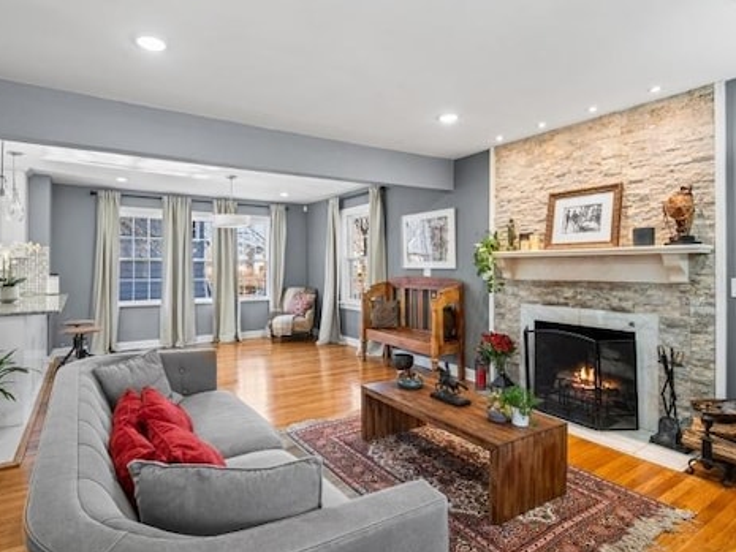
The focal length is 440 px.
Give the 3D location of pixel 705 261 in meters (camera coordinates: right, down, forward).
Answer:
(2.37, -0.10, 3.24)

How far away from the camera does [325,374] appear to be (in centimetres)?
518

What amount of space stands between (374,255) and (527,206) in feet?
7.97

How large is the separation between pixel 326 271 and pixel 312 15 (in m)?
5.32

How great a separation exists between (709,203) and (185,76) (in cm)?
365

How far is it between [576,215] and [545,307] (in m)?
0.87

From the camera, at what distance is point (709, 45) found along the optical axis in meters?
2.59

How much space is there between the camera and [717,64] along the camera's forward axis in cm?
284

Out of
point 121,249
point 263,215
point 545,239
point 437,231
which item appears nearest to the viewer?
point 545,239

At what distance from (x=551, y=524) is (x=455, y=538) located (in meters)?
0.52

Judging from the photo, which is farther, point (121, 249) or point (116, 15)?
point (121, 249)

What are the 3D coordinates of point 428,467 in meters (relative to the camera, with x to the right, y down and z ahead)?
(0.38, 1.24, 2.82)

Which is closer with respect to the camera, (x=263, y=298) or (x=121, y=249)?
(x=121, y=249)

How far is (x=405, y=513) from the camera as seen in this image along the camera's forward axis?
114 centimetres

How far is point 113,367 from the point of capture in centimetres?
239

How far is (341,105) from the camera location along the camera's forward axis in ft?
10.9

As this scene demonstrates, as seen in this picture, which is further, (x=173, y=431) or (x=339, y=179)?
(x=339, y=179)

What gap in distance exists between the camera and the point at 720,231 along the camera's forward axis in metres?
3.15

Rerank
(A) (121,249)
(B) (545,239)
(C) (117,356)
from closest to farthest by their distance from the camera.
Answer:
(C) (117,356)
(B) (545,239)
(A) (121,249)

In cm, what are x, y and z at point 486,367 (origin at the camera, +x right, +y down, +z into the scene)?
(121, 95, 456)

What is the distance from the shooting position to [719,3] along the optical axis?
216 cm

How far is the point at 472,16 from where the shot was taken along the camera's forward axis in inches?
86.3

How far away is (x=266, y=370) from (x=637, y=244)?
4.04m
